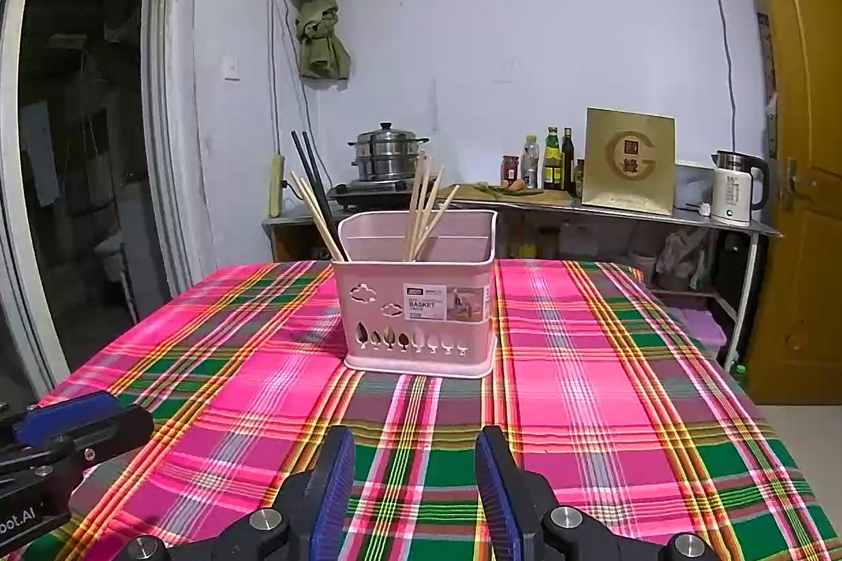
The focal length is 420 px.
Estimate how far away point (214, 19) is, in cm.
99.5
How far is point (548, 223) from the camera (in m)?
1.536
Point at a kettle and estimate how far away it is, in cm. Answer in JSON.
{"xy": [731, 203], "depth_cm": 99.2}
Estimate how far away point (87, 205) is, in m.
2.224
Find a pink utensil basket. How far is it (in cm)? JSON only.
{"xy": [420, 317], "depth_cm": 37.6}
